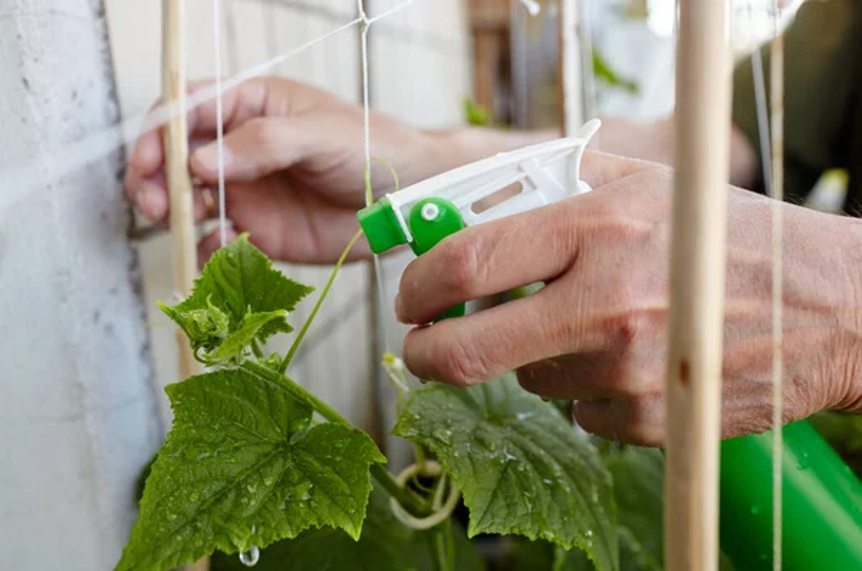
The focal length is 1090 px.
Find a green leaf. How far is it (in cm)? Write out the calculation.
Pixel: (242, 289)
Opposite edges: (163, 307), (312, 289)
Size in the image = sqrt((312 - 163)^2 + (307 - 289)^2) = 150 px
Actual size ≈ 5.6 cm
Depth = focal length * actual size / size in the image = 1090 * 5.6 / 150 = 40.7 cm
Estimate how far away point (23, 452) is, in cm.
42.4
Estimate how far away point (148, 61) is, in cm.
48.4
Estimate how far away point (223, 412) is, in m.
0.392
